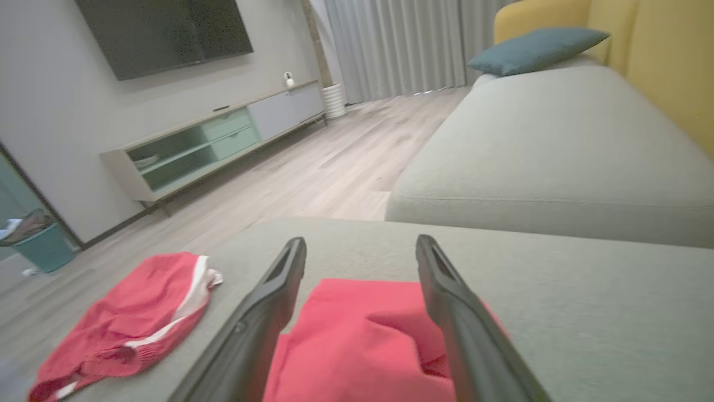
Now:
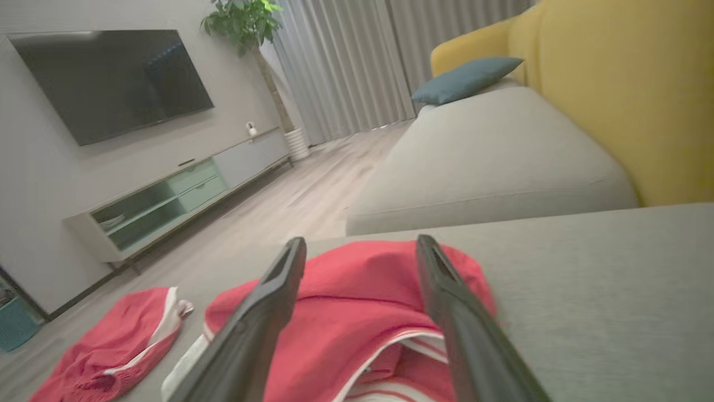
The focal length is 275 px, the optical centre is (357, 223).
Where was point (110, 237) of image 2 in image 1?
[144, 176]
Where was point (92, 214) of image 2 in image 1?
[128, 152]
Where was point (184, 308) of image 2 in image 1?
[213, 279]
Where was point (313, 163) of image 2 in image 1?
[348, 123]
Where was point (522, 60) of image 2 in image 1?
[607, 35]
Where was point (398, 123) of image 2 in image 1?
[445, 89]
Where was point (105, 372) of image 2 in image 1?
[126, 343]
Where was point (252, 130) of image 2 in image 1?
[289, 81]
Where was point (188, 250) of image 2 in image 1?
[217, 199]
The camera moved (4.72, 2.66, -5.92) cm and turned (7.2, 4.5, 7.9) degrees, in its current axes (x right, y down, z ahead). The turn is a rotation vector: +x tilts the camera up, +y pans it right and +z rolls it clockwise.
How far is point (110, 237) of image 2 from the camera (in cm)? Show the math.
Match in image 1: (144, 176)
Lens distortion: small
With the camera's turn undone = (144, 176) rotated by (-7.2, -4.5, -7.9) degrees = (106, 242)
Parallax in y = 242 − 237 = 5 px, too small to triangulate
Depth by eye ≈ 171.2 cm
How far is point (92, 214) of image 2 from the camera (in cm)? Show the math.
Match in image 1: (128, 152)
Lens distortion: too large to triangulate
Depth by eye ≈ 162.8 cm
